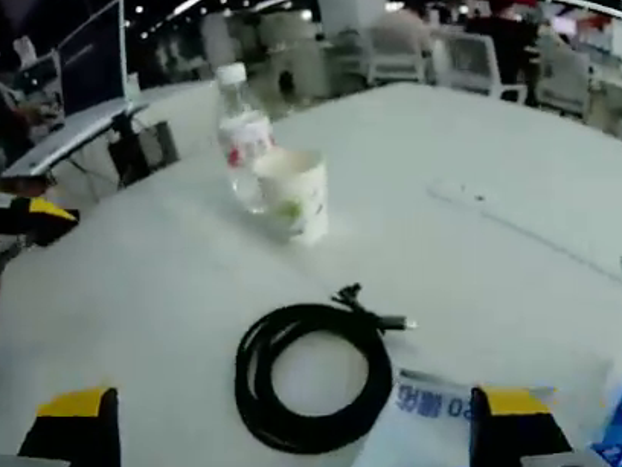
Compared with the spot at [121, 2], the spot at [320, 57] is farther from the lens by 3.353 m.
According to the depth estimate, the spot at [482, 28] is 1.671 m from the camera.
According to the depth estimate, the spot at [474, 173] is 0.405 m from the camera.
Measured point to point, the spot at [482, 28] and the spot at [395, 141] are 2.004 m apart.
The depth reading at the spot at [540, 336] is 0.191 m.
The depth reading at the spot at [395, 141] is 0.527 m.
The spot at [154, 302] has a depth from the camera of 0.280 m.
